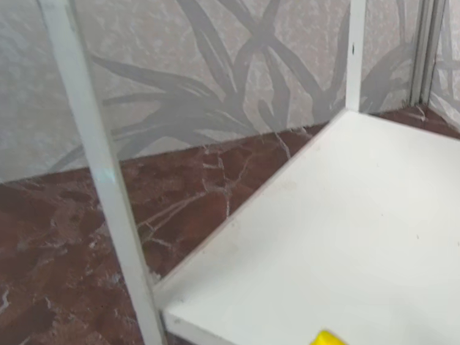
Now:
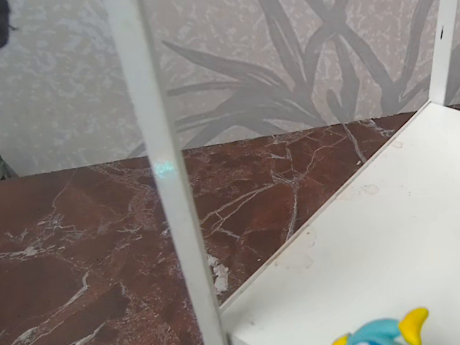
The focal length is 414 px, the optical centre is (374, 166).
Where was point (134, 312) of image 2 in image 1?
[62, 325]
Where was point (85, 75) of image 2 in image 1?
out of view
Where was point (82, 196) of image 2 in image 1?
out of view
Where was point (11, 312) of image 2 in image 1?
out of view
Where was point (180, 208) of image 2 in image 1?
[114, 199]
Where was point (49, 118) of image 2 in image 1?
out of view
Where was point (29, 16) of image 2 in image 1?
out of view
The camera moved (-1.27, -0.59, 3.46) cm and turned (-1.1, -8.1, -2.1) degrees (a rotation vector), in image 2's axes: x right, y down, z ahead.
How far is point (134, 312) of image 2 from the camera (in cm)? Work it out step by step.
In image 1: (62, 325)
Lens distortion: small, but non-square pixels can throw off triangulation
Depth ≈ 34.0 cm
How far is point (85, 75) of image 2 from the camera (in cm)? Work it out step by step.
In image 1: out of view, so can't triangulate
Depth ≈ 51.0 cm
